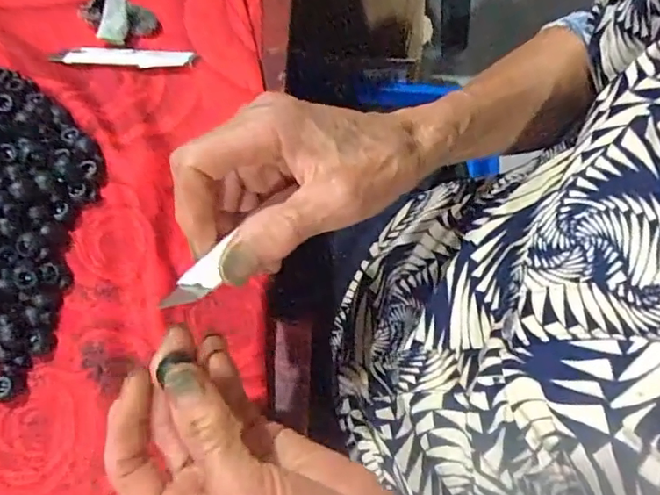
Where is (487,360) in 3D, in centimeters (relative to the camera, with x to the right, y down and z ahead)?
(7.1, 5.1, 23.7)

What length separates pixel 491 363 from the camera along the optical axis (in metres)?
0.235

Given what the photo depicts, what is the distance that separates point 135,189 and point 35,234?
2.46 inches

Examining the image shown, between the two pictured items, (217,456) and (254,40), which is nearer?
(217,456)

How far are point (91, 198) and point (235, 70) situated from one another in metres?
0.135

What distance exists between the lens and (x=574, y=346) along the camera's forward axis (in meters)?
0.201

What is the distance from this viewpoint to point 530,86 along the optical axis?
317 millimetres

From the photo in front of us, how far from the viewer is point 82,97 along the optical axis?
0.355m

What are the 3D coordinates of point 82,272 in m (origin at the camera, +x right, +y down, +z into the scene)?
(-0.148, 0.015, 0.313)

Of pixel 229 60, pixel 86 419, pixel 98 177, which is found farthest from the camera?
pixel 229 60

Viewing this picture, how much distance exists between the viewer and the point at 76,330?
300 millimetres

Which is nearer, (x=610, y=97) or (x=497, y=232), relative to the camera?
(x=610, y=97)

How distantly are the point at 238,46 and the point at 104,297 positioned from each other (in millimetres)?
203

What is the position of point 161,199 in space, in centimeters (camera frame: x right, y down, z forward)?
(-10.5, -3.0, 32.7)

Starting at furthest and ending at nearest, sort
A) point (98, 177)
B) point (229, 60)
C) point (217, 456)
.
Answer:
point (229, 60), point (98, 177), point (217, 456)

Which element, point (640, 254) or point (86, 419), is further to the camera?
point (86, 419)

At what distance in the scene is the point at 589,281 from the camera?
209mm

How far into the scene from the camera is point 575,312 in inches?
8.03

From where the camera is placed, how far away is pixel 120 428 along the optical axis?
221 millimetres

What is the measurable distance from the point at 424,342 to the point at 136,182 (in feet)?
0.667

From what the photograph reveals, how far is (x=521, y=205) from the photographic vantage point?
294mm

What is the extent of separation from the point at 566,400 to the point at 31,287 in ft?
0.925

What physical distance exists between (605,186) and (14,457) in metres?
0.319
